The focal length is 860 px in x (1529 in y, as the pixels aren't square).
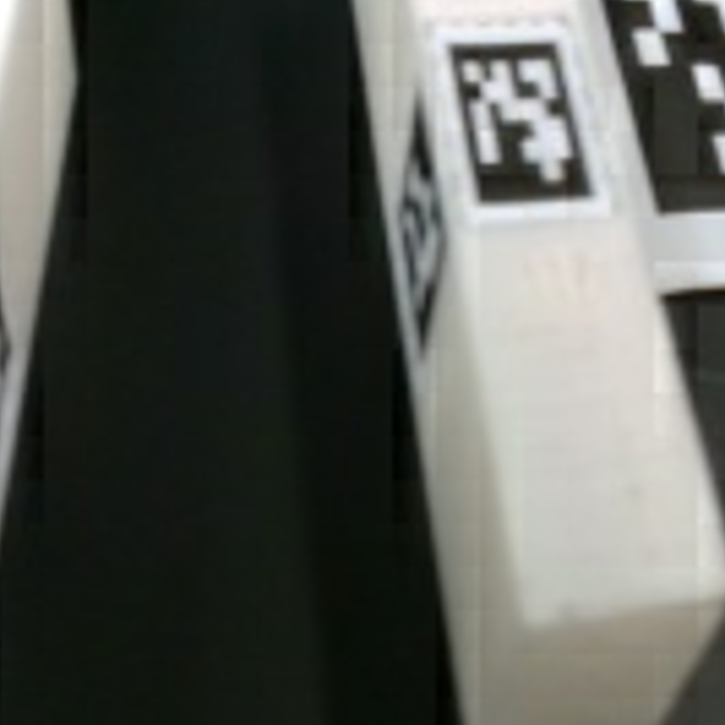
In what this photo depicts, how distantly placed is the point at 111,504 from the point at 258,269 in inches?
1.47

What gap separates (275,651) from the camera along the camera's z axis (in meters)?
0.136

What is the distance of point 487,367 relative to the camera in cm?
12.3

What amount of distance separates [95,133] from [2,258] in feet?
0.130

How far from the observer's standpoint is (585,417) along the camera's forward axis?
0.122m

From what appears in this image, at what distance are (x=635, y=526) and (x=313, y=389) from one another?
2.34 inches

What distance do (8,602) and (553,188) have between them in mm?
92

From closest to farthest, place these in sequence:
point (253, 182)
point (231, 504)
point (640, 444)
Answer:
1. point (640, 444)
2. point (231, 504)
3. point (253, 182)

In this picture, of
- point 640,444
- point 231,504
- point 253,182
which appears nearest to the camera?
point 640,444

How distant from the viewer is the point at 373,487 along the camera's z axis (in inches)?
5.84

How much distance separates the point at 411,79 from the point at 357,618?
5.3 cm

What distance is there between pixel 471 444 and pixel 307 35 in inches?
3.06

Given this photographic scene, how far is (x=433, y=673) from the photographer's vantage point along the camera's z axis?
5.44 inches

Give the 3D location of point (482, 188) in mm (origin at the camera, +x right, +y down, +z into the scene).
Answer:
(19, -15, 135)

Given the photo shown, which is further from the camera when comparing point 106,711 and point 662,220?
point 662,220

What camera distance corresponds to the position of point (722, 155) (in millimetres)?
187

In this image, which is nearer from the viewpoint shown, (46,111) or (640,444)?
(640,444)

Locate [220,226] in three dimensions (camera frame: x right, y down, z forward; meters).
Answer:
(-0.027, -0.015, 0.163)

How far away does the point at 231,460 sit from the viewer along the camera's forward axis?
0.146 metres

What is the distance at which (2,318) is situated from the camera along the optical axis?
5.17 inches

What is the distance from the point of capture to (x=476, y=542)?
12.6 cm

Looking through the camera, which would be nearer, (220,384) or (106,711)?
(106,711)

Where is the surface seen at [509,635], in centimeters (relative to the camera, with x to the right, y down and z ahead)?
(2.0, 2.1, 11.5)
